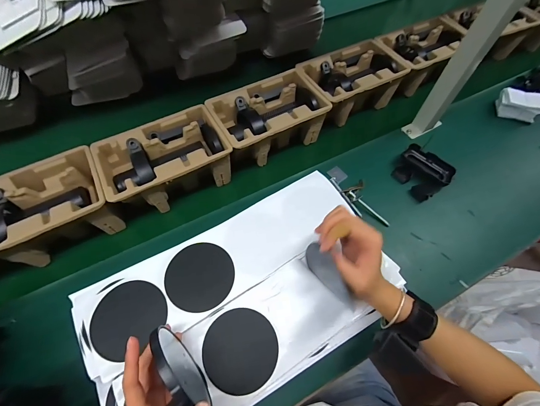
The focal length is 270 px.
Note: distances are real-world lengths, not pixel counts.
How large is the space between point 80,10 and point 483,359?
91.5cm

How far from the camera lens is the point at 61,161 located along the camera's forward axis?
47.7 cm

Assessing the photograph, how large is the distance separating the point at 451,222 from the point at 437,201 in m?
0.048

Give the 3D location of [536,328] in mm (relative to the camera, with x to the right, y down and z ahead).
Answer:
(677, 318, 679)

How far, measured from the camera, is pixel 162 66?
0.720 meters

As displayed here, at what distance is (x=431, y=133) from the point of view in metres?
0.626

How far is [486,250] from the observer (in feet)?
1.609

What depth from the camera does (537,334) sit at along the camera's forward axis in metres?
0.675

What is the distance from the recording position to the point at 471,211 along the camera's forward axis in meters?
0.524

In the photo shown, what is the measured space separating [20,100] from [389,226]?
2.820 feet

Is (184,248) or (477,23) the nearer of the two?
(184,248)

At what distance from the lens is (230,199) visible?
2.023ft

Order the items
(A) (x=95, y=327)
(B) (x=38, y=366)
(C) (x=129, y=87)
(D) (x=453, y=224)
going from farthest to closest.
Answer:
1. (C) (x=129, y=87)
2. (D) (x=453, y=224)
3. (B) (x=38, y=366)
4. (A) (x=95, y=327)

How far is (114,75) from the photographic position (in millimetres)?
640

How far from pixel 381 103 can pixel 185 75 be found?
20.06 inches

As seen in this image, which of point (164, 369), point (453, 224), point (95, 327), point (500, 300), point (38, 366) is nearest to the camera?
point (164, 369)

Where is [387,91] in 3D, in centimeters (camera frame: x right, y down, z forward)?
(27.8, -26.4, 63.3)

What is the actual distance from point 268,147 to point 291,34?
384mm

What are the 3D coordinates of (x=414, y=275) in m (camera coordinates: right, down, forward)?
(0.258, 0.129, 0.477)

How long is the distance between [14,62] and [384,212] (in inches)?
35.22

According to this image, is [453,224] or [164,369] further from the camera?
[453,224]

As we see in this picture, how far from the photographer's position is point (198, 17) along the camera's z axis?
2.084ft

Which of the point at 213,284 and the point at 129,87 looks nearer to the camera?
the point at 213,284
